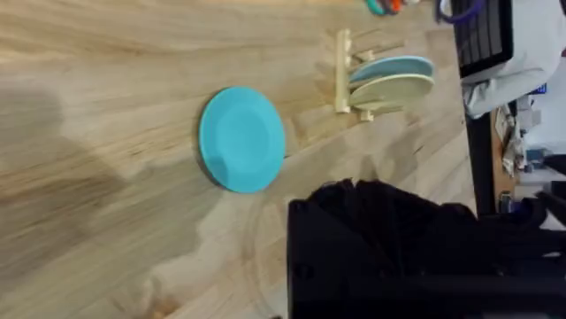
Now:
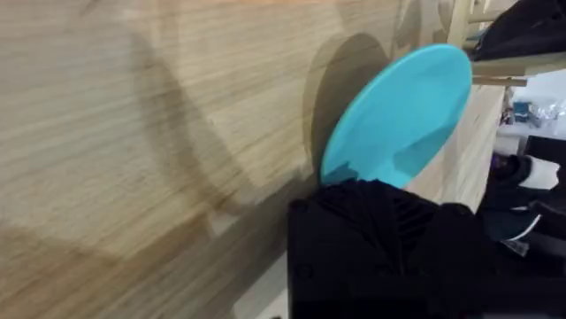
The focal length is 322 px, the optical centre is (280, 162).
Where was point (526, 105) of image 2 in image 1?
[540, 151]
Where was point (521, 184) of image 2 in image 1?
[542, 227]
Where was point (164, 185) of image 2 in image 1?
[98, 140]
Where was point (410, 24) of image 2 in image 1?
[283, 75]
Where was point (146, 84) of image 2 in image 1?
[89, 97]
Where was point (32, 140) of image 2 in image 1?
[42, 112]
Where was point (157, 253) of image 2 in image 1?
[94, 171]
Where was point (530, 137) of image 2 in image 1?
[553, 183]
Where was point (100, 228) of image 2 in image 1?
[66, 151]
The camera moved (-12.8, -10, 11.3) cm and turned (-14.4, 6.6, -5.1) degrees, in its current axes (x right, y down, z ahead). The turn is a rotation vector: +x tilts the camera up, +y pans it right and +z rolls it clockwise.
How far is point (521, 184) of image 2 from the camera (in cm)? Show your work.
Same point in image 1: (542, 227)
Lens distortion: small
Without the rotation = (542, 227) rotated by (14.4, -6.6, 5.1) degrees = (477, 162)
Shift in x = 477 - 521 = -44 px
Pixels from centre = 477 - 280 = 197 px
Depth = (focal length · move right - pixels from centre · move ahead) / shift = (322 · (-12.8) - 197 · 11.3) / (-44) = (-4121.6 - 2226.1) / (-44) = -6347.7 / (-44) = 144.3 cm
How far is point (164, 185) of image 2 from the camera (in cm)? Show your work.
Same point in image 1: (98, 140)
Lens distortion: small
Without the rotation = (98, 140) rotated by (14.4, -6.6, 5.1) degrees = (39, 29)
Shift in y = 29 - 185 = -156 px
Pixels from centre = 29 - 162 = -133 px
Depth = (focal length · move down - pixels from centre · move ahead) / shift = (322 · (-10) - (-133) · 11.3) / (-156) = (-3220 - (-1502.9)) / (-156) = -1717.1 / (-156) = 11.0 cm
